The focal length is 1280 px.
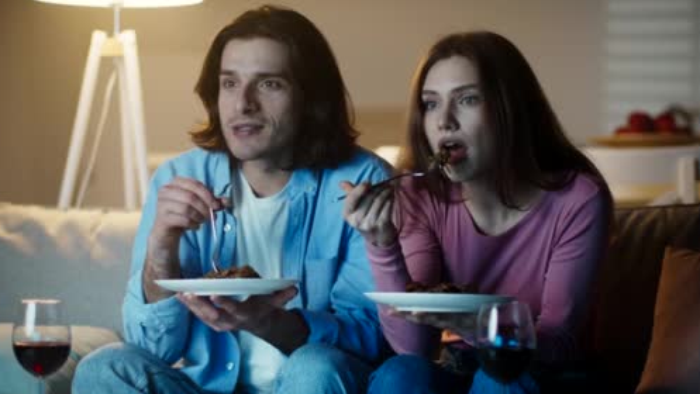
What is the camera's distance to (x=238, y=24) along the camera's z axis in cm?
233

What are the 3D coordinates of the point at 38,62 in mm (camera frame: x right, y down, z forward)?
(-1280, -553, 5261)

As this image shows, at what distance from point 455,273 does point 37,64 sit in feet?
11.2

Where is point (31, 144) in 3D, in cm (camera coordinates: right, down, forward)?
(-131, -22, 527)

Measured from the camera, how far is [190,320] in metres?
2.25

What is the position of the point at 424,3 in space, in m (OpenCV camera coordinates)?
(0.36, -0.92, 6.08)

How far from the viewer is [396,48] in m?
6.09

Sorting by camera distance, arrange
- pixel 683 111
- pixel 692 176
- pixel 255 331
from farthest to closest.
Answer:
pixel 683 111, pixel 692 176, pixel 255 331

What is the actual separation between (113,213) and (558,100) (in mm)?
3557

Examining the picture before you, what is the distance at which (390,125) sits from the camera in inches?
239

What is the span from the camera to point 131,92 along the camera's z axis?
12.8ft

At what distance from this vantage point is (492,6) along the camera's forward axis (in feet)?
19.8

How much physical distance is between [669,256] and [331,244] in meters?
0.61

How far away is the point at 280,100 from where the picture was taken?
2.29 m

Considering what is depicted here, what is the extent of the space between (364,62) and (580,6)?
3.48 feet

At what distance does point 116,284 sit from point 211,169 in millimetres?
494

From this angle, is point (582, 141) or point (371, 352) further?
point (582, 141)

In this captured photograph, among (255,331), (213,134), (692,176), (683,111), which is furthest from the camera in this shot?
(683,111)

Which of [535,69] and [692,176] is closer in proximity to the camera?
[692,176]

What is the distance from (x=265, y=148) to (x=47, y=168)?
3.37m

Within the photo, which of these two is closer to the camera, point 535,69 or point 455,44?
point 455,44

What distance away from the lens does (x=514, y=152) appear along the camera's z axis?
224cm

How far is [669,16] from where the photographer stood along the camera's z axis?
605 centimetres
